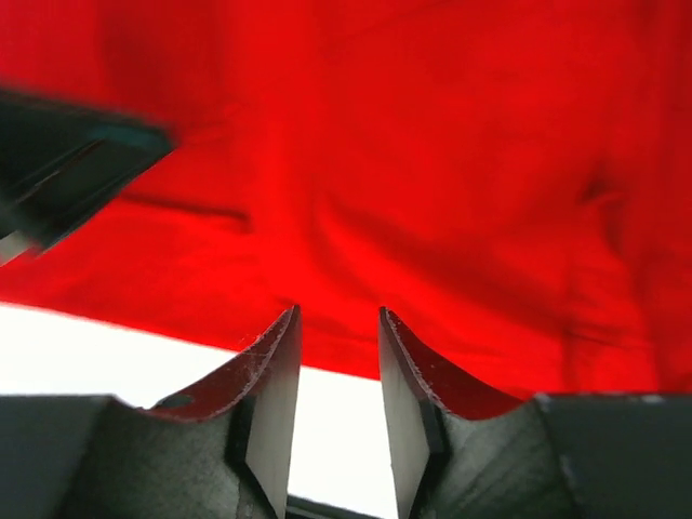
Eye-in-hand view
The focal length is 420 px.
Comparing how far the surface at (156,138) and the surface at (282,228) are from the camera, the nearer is the surface at (156,138).
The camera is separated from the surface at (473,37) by 0.19 m.
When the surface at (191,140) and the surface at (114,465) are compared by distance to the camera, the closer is the surface at (114,465).
